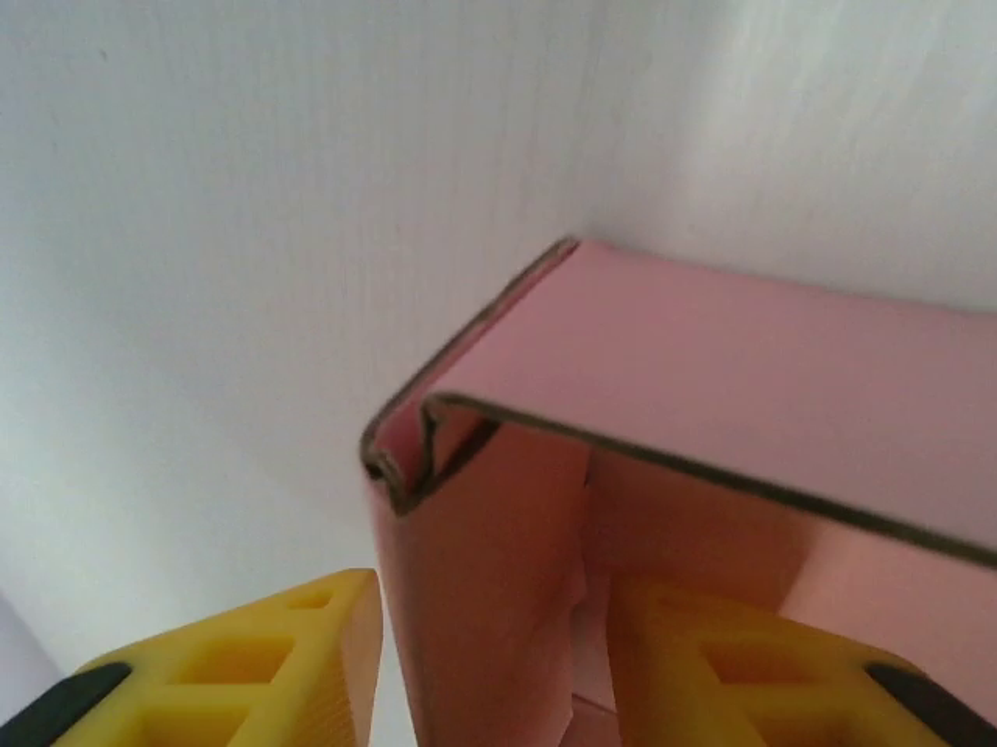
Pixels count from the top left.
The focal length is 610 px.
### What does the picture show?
A yellow two-fingered gripper has its fingers on either side of one wall of an open pink cardboard box, against a pale surface.

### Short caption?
Gripper at a pink cardboard box

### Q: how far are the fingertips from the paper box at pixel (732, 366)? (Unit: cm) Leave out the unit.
5.7

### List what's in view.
Pink cardboard box, yellow gripper fingers, pale surface

